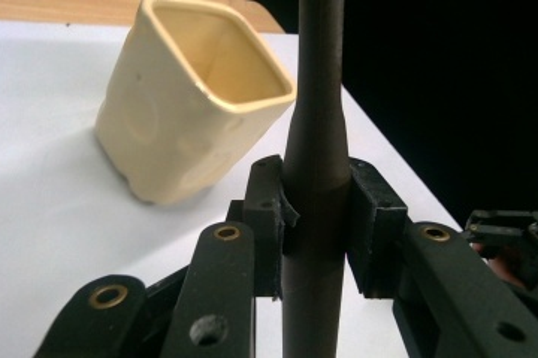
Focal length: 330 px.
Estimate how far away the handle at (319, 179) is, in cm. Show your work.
Actual span ≈ 1.9 cm
Endpoints: (283, 179), (350, 179)
Span in the image = 350 - 283 = 67 px
Depth = focal length × actual span / span in the image = 330 × 1.9 / 67 = 9.4 cm
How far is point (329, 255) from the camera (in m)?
0.093
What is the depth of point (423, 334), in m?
0.069
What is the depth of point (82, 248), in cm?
18.8
